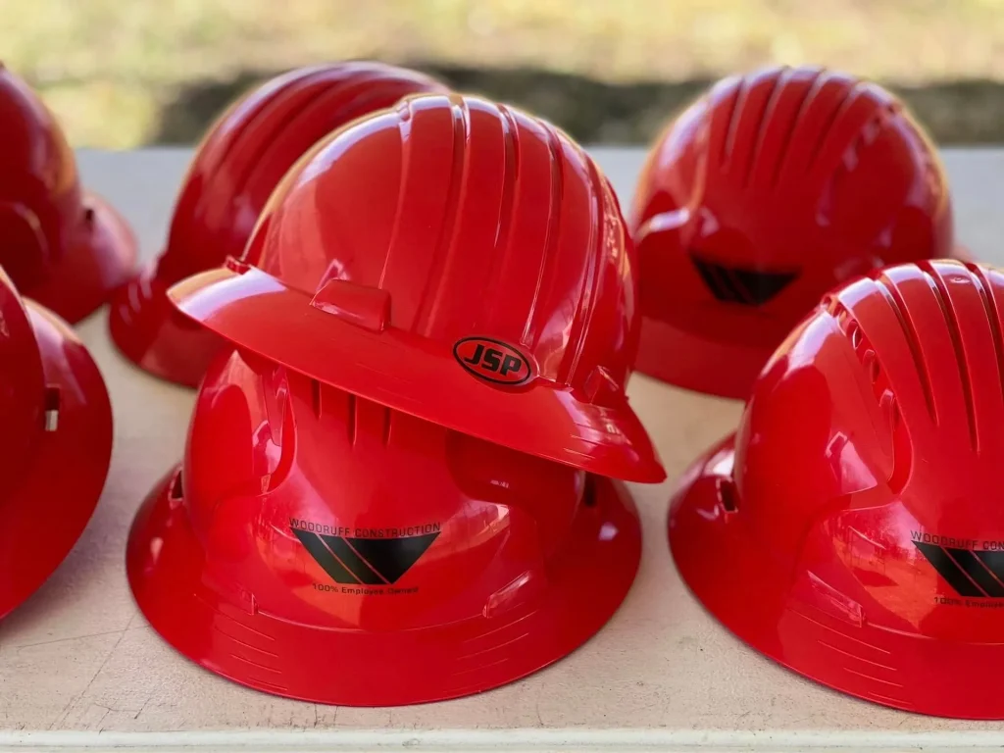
- What's the range from the camera to the jsp oval badge? Report lengths in centimeters.
- Around 87.6cm.
- Find the depth of the red hard hat at pixel (x=368, y=549). Report lengths in centimeters.
- 88.9cm.
- How long is the jsp oval badge in reality? Report lengths in centimeters.
- around 4.4cm
- What's the length of the vector from the hard hat crown at pixel (x=462, y=237) to the jsp oval badge at pixel (x=493, y=361)? Report lengths in centimeters.
- Roughly 7.1cm in a straight line.
